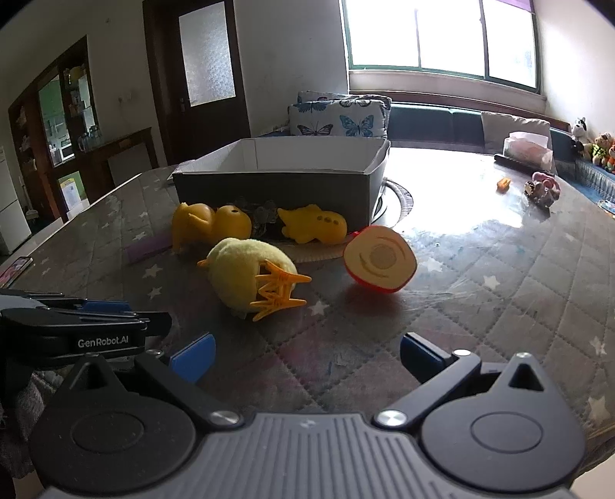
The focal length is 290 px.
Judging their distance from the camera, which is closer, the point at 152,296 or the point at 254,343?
the point at 254,343

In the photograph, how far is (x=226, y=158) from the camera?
1.579 ft

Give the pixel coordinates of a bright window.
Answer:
[441,34]

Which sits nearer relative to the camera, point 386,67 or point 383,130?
point 383,130

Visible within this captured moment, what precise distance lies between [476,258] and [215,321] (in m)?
0.255

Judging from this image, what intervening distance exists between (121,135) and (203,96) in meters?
0.907

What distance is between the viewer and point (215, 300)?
0.244 m

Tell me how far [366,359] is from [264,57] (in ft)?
7.434

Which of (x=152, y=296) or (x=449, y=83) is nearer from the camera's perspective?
(x=152, y=296)

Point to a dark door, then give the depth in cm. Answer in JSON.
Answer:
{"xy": [191, 77], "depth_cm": 211.5}

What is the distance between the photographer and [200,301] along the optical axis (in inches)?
9.58

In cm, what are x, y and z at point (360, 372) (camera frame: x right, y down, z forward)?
(3.4, 6.8, 17.2)

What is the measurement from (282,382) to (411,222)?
245mm

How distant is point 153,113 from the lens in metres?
2.038

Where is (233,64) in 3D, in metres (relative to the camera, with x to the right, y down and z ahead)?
(-0.574, -1.577, 1.775)

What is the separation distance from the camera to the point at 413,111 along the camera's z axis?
1.668 m

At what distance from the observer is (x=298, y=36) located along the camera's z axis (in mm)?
1592

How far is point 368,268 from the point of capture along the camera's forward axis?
0.219 metres

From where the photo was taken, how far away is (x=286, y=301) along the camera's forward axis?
205mm
